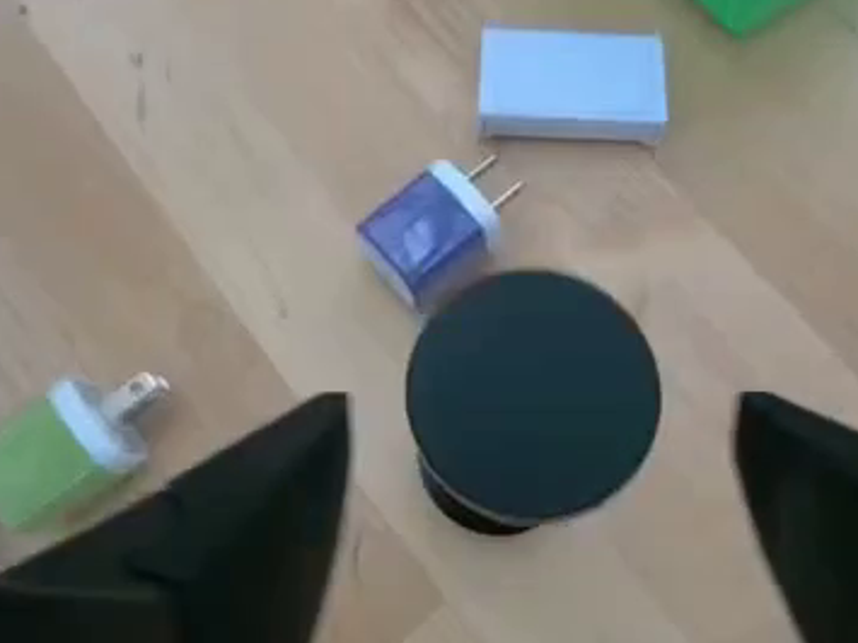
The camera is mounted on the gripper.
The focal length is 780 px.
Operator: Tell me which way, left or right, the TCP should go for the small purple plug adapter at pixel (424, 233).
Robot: left
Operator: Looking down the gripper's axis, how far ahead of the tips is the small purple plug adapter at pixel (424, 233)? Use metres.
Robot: approximately 0.122 m
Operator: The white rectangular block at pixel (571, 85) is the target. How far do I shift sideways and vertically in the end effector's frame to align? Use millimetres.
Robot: right 23 mm / up 28 mm
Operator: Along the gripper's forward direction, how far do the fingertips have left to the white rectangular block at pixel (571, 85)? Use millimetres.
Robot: approximately 169 mm
